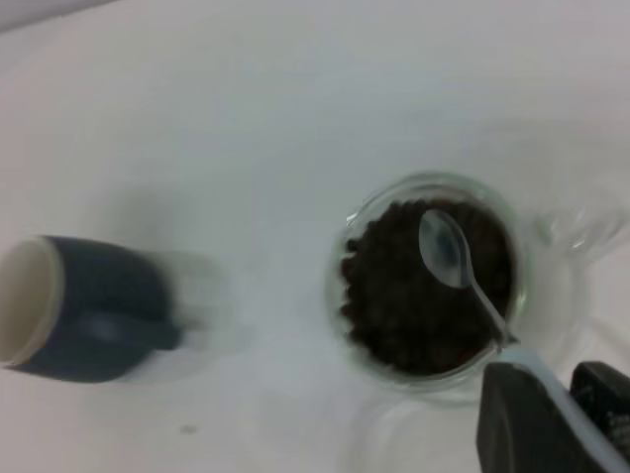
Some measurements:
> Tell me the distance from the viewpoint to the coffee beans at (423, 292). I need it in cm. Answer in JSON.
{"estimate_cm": 24.7}
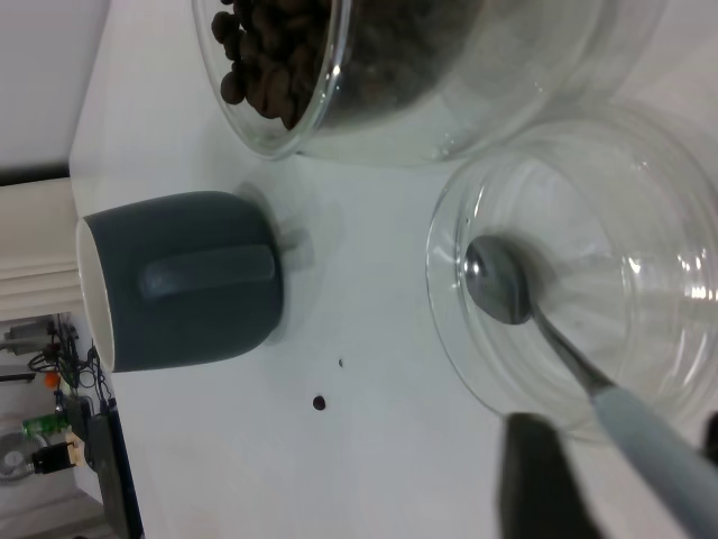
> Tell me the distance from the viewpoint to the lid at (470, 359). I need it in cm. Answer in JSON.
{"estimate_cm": 23.2}
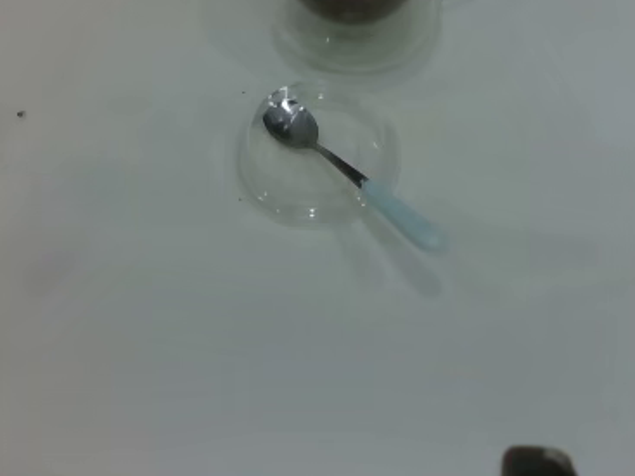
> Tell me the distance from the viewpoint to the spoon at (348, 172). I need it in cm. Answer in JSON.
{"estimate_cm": 55.3}
